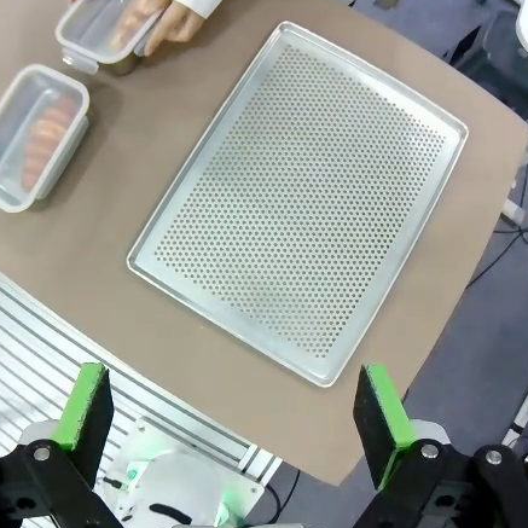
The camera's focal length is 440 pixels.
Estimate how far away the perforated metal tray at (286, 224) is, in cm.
57.3
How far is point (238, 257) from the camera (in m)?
0.55
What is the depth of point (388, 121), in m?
0.55
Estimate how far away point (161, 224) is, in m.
0.56
